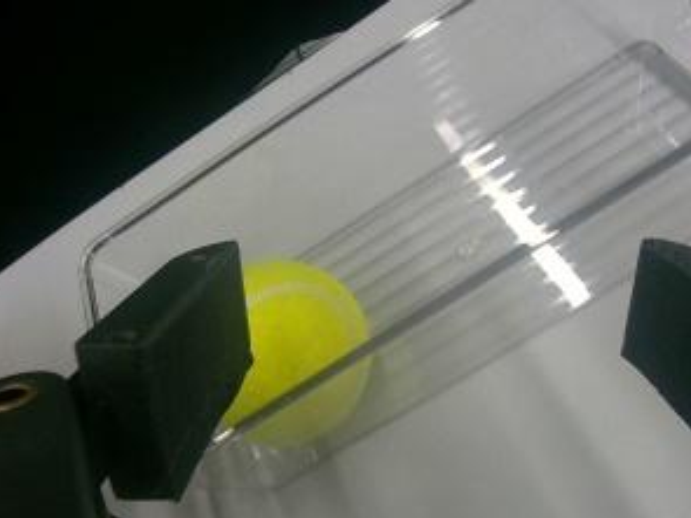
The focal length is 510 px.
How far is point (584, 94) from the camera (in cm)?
23.5
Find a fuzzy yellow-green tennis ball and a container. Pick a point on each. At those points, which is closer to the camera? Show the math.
Fuzzy yellow-green tennis ball: at (308, 324), depth ~ 16.7 cm
Container: at (558, 130), depth ~ 23.3 cm
Compare the depths: 16.7 < 23.3
Closer to the camera: fuzzy yellow-green tennis ball
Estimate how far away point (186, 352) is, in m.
0.077
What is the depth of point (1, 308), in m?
0.307
